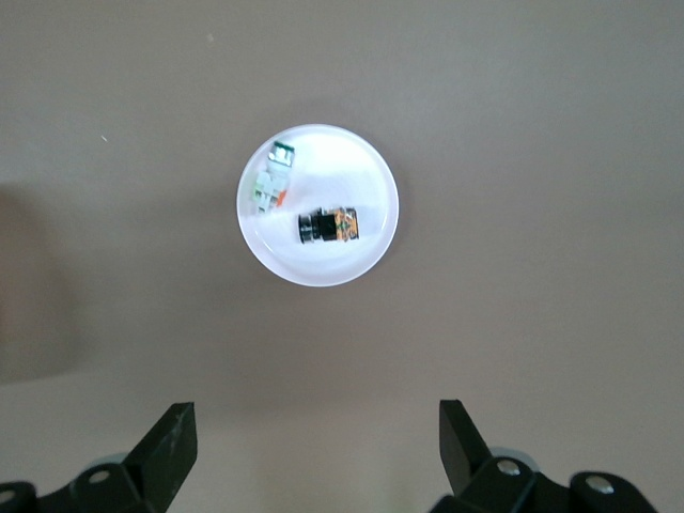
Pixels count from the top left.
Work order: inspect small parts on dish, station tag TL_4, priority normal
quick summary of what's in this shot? A round white plate holding two small parts, one pale with green and orange bits and one black and orange, sits on a plain grey-beige surface with two black gripper fingers at the bottom edge.
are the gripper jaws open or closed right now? open, spread apart
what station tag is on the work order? The station tag is TL_4.
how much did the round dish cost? Can't tell the price from a photo.
At what distance from the camera does the small white-and-green component at (273, 185) appear, in centimetres? Number only. 44.7
